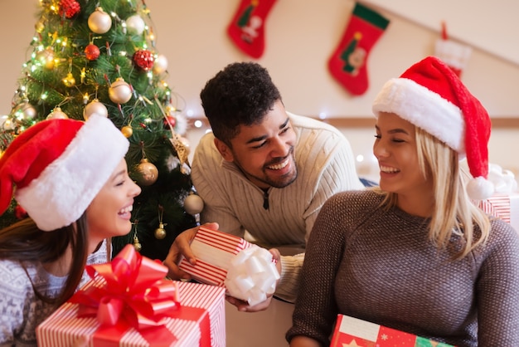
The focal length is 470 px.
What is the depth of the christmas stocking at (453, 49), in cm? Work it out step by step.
Edge pixels: (442, 21), (461, 77)
True span ~ 31.2 cm
Span in pixels = sqrt((461 - 442)**2 + (77 - 21)**2) = 59 px
Depth = focal length * true span / span in pixels = 470 * 31.2 / 59 = 248.5 cm
